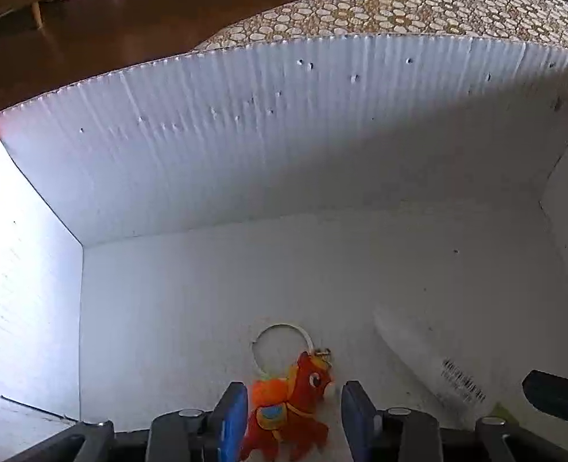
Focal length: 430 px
Q: For my depth test, please say which of the red horse keychain @ (290, 407) and point (210, 314) is the farther object.
A: Point (210, 314).
Q: Say how far point (520, 80) is from the red horse keychain @ (290, 407).
A: About 0.176 metres.
Q: depth check: point (526, 133) vs point (159, 250), which is farther
A: Point (159, 250).
Q: Tell me how far into the scene point (534, 416) sits, measured from the camera.
A: About 0.167 metres.
Q: From the camera, how far is point (529, 255)?
A: About 0.212 metres.
